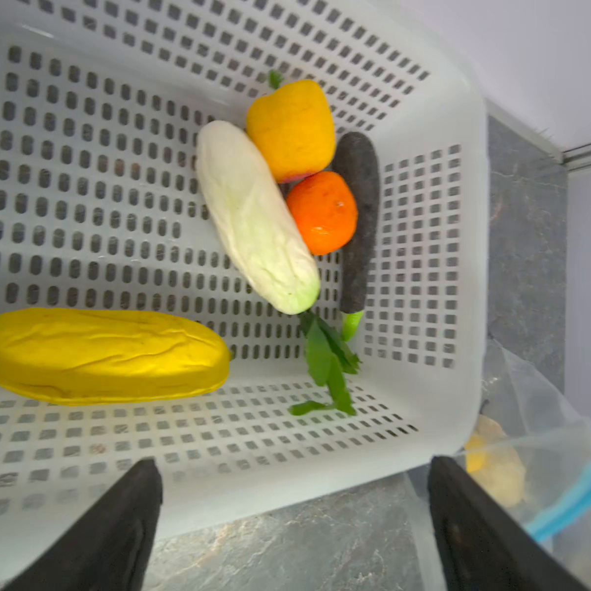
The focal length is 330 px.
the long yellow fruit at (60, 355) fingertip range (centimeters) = 13
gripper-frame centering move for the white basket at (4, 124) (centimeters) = 16 left, 8 up
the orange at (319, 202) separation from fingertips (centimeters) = 18
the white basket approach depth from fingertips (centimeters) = 15
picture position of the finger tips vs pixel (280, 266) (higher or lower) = lower
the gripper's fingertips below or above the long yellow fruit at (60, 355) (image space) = below
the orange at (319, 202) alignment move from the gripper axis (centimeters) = 3 right, 3 up
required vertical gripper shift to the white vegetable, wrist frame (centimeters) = 2 up
